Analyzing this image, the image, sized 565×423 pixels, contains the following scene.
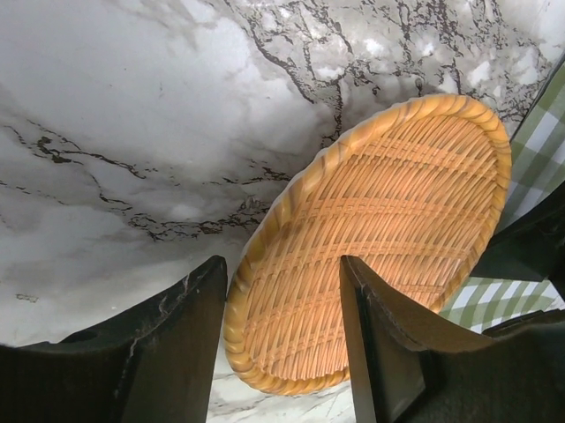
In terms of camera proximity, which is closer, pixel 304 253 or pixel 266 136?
pixel 266 136

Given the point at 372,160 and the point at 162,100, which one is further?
the point at 372,160

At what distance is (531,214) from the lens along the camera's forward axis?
0.244 m

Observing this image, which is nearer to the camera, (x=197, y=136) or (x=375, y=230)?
(x=197, y=136)

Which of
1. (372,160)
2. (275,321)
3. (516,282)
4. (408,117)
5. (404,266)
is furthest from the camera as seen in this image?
(516,282)

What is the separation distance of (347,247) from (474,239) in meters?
0.099

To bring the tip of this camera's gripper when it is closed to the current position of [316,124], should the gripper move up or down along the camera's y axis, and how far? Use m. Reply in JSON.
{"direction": "up", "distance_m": 0.055}

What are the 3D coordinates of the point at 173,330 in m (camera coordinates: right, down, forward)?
(-0.024, 0.026, 0.085)

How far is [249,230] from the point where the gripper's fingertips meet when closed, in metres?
0.024

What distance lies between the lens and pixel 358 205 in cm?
17.4

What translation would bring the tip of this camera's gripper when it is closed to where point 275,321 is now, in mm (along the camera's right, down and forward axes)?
(-4, 32, 32)

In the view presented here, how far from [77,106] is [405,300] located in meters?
0.102

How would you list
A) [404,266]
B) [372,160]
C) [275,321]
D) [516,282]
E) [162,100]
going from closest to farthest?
[162,100] < [372,160] < [275,321] < [404,266] < [516,282]

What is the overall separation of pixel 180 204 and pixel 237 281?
3.5cm

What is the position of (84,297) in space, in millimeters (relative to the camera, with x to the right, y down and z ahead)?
(-71, 31, 140)

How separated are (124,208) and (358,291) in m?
0.081

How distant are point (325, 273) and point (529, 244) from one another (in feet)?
0.514

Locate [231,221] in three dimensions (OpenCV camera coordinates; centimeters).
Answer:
(-2.0, 0.4, 15.6)

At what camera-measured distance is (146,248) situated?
0.467 ft

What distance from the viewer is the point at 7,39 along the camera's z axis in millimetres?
93

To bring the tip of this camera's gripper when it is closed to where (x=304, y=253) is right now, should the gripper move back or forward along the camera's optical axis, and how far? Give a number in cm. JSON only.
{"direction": "forward", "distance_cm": 2.4}

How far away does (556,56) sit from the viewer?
20.9 cm

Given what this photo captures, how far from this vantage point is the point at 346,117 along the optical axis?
6.17 inches

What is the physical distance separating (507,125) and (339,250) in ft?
0.434

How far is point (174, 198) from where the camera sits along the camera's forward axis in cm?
13.7

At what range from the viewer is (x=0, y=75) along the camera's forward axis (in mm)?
96

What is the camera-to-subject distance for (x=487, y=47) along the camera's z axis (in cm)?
17.6
